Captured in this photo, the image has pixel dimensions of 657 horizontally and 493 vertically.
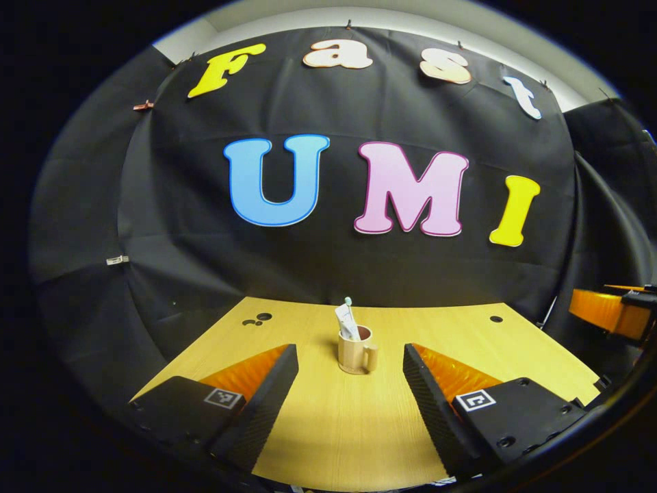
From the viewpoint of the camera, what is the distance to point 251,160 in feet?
1.971

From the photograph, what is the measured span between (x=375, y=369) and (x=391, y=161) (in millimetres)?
630

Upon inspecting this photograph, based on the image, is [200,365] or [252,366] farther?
[200,365]

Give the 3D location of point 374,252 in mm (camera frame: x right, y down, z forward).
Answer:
(142, 21, 676)

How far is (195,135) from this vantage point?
1.933ft

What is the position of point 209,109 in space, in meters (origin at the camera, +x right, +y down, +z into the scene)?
(-0.455, -0.564, 0.564)

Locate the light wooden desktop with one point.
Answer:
(354, 424)

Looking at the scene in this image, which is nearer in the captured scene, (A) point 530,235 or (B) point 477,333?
(B) point 477,333

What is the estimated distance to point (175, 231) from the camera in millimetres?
663

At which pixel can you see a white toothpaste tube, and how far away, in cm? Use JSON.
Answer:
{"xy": [346, 322], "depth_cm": 43.7}

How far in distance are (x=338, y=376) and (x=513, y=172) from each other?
0.896 metres

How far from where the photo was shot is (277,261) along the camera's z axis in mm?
716

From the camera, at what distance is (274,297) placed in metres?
0.780

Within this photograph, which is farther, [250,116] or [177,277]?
[177,277]

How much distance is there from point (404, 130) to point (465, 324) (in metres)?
0.736

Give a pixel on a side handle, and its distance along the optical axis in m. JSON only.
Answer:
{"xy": [373, 357], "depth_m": 0.399}

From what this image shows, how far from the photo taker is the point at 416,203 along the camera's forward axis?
0.612m

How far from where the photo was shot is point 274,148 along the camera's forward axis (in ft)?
1.949

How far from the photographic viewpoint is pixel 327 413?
11.62 inches

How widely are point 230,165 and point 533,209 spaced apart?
1096mm

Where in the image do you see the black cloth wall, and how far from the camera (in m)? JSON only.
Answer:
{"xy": [354, 260], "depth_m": 0.691}
